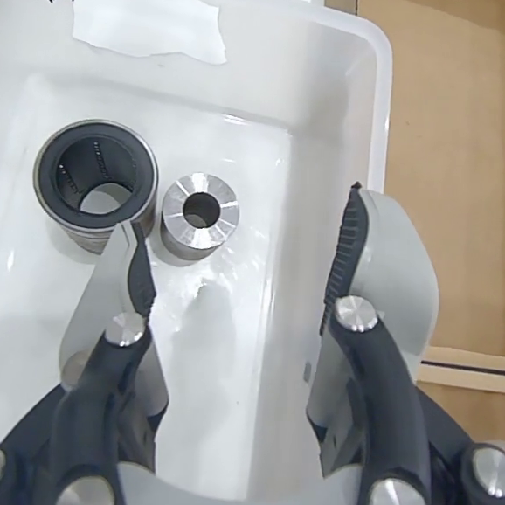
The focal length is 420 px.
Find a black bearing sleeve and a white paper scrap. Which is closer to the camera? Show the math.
Black bearing sleeve: pixel (94, 183), depth ≈ 23.3 cm
White paper scrap: pixel (148, 23), depth ≈ 20.6 cm
Compare the depths: 20.6 < 23.3
Closer to the camera: white paper scrap
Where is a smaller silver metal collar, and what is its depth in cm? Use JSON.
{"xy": [199, 216], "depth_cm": 22.5}
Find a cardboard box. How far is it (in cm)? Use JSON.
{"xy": [468, 147], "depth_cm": 31.6}
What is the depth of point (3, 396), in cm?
21.5
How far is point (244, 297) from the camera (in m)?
0.26
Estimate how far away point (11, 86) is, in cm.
24.8
